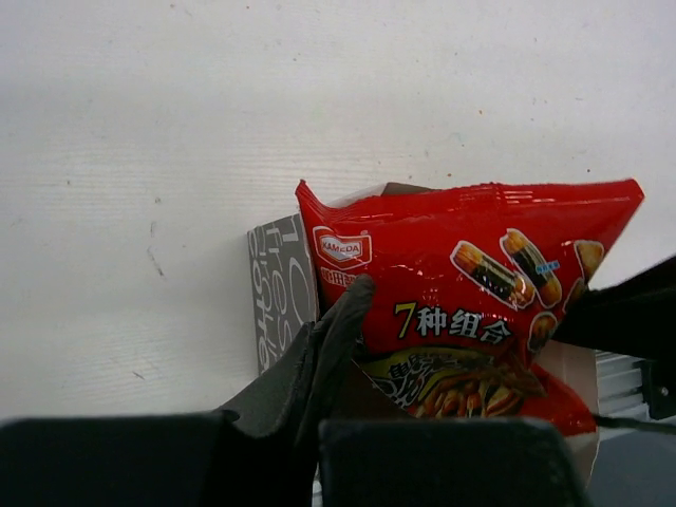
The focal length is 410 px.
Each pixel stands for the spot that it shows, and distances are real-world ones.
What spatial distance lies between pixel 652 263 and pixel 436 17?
1.243 ft

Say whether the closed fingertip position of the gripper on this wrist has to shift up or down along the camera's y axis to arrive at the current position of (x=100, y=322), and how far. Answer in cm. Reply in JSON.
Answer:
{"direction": "down", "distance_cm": 2.5}

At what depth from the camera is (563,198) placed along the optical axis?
0.407 feet

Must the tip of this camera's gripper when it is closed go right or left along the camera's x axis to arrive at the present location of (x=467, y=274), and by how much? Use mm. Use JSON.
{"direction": "right", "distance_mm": 44}

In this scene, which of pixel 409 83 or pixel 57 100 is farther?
pixel 409 83

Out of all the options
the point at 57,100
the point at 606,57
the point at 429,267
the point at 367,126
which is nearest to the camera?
the point at 429,267

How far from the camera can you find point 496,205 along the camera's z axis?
0.405 ft

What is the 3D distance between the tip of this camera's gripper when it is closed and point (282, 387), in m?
0.059

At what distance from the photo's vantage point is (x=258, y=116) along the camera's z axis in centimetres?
34.2

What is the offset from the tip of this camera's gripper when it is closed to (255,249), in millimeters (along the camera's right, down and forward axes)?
(-58, -30, 154)

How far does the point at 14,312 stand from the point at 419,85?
38.0cm

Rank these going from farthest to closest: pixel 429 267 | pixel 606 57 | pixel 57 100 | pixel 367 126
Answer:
pixel 606 57 > pixel 367 126 > pixel 57 100 > pixel 429 267

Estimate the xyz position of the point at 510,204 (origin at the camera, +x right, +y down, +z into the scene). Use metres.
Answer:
(0.050, -0.016, 0.123)

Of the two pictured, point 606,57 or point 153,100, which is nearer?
point 153,100

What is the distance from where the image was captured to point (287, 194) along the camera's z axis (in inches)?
13.78

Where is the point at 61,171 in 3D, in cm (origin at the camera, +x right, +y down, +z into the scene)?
(-20.7, -6.2, 29.7)

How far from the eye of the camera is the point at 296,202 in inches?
13.87

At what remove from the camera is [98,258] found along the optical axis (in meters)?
0.306

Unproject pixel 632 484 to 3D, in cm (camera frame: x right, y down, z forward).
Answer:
(33.6, 26.6, 47.6)

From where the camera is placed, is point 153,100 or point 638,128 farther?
point 638,128

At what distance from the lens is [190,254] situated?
0.326 metres

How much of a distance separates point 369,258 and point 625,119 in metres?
0.499

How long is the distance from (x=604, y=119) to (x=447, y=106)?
20.6 centimetres

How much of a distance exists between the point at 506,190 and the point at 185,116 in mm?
280

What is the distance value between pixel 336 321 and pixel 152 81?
11.38 inches

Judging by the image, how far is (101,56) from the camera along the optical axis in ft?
1.000

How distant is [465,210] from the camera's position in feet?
0.408
